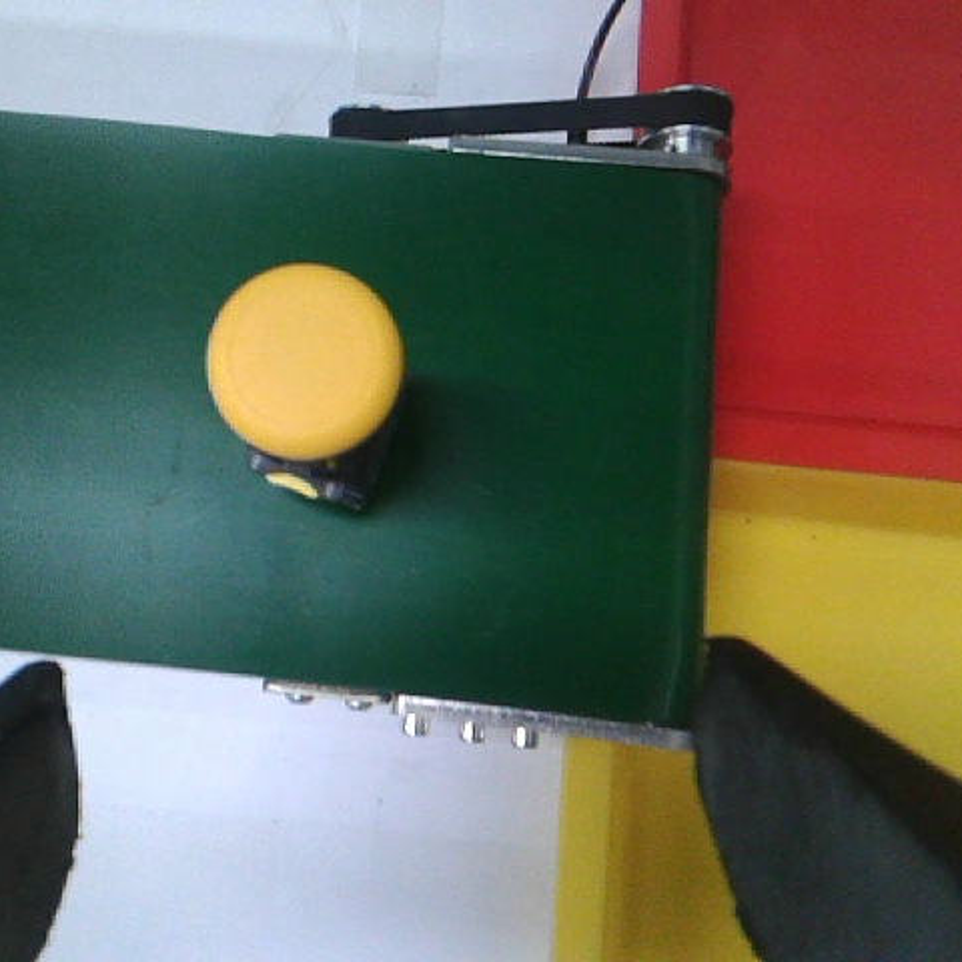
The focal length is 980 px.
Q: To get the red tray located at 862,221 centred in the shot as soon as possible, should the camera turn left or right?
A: right
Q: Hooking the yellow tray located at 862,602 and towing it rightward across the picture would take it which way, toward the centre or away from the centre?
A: away from the centre
